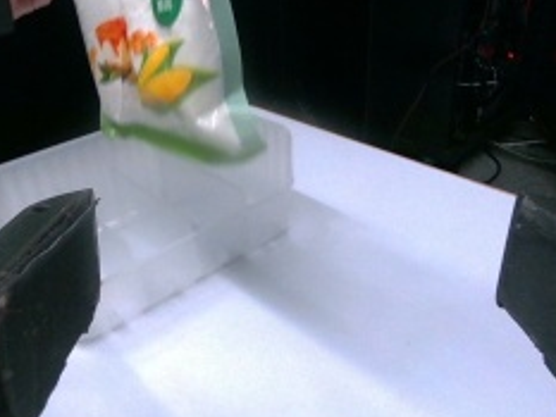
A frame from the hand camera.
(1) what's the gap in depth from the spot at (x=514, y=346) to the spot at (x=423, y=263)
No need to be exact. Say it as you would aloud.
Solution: eight centimetres
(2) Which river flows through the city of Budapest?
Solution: The Danube flows through Budapest.
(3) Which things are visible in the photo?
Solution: The photo shows a printed plastic packet, a translucent container, a pale tabletop, two dark gripper fingers and some cables in the background.
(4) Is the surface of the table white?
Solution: Yes, the surface of the table is white.
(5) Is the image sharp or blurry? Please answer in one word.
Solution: Blurry
